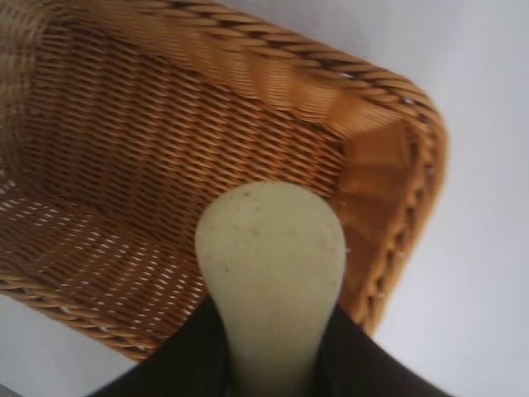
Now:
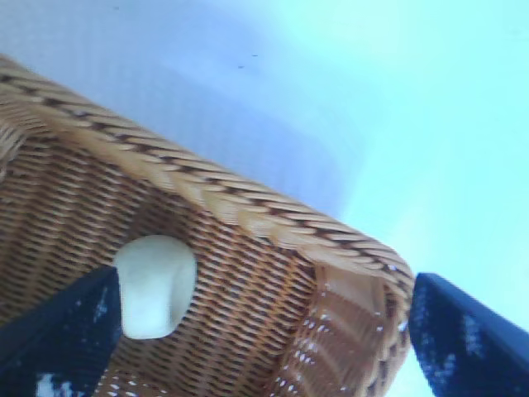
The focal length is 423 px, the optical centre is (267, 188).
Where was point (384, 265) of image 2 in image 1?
[400, 98]
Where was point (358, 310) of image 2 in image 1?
[383, 168]
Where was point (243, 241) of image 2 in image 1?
[265, 117]
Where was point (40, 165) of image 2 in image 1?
[64, 48]
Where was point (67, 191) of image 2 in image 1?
[92, 72]
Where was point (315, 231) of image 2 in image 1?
[318, 63]
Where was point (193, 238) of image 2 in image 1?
[216, 117]
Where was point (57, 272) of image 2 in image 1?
[90, 155]
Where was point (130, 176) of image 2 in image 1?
[146, 54]
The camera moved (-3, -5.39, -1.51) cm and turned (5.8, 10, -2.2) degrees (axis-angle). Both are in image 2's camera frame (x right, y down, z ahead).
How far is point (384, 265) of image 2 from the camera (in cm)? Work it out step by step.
Match in image 1: (400, 98)
Lens distortion: small
Without the rotation = (400, 98) rotated by (-5.8, -10, 2.2) degrees = (323, 148)
Parallax in y = 148 - 265 = -117 px
Pixels from centre = 148 - 188 = -40 px
Depth = (focal length * move down - pixels from centre * move ahead) / parallax = (423 * (-5.39) - (-40) * (-1.51)) / (-117) = (-2279.97 - 60.4) / (-117) = -2340.37 / (-117) = 20.0 cm
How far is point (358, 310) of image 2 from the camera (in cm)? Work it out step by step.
Match in image 1: (383, 168)
Lens distortion: small
Without the rotation = (383, 168) rotated by (-5.8, -10, 2.2) degrees = (306, 214)
Parallax in y = 214 - 310 = -96 px
Pixels from centre = 214 - 188 = 26 px
Depth = (focal length * move down - pixels from centre * move ahead) / parallax = (423 * (-5.39) - 26 * (-1.51)) / (-96) = (-2279.97 - (-39.26)) / (-96) = -2240.71 / (-96) = 23.3 cm
